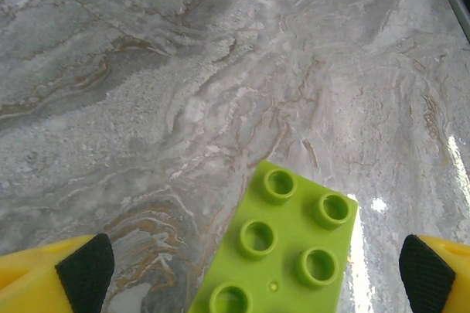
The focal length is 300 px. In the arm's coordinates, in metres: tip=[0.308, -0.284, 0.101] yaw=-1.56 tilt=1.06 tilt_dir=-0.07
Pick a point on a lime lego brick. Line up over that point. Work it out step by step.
Lime lego brick: at (277, 269)
Where the gripper would land: (255, 252)
Gap right in the picture ≈ 0.002 m
Gap up in the picture ≈ -0.009 m
Picture right, in the arm's axes = (cos(yaw), sin(yaw)) = (cos(-1.56), sin(-1.56)) = (0.011, -1.000)
Picture up, in the arm's axes = (-sin(yaw), cos(yaw)) = (1.000, 0.011)
Move = gap right × picture right + gap up × picture up = 0.002 × (0.011, -1.000) + (-0.009) × (1.000, 0.011) = (-0.009, -0.002) m
Goal = tip + move = (0.308, -0.284) + (-0.009, -0.002) = (0.299, -0.286) m
Length of the move = √((-0.009)² + (-0.002)²) = 0.009 m
Lined up before moving (within 0.02 m)? 0.009 < 0.02, so yes
